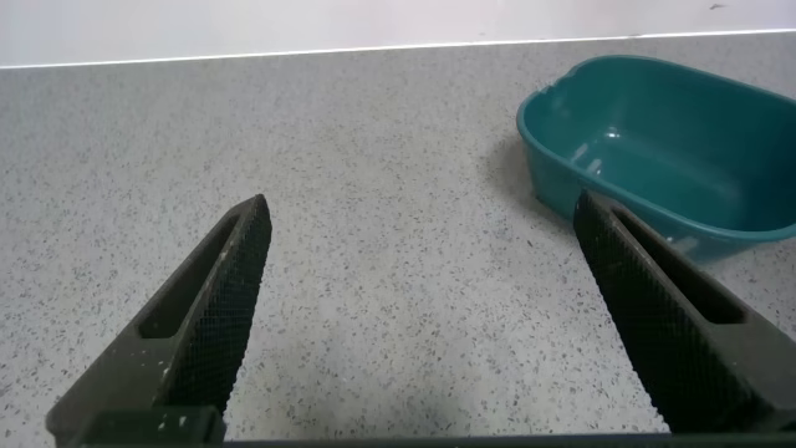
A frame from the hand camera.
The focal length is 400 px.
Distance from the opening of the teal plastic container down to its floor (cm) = 7.6
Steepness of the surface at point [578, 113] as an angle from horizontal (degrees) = 65
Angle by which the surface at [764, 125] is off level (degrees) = 65
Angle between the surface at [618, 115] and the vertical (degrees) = 21
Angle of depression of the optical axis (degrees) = 46
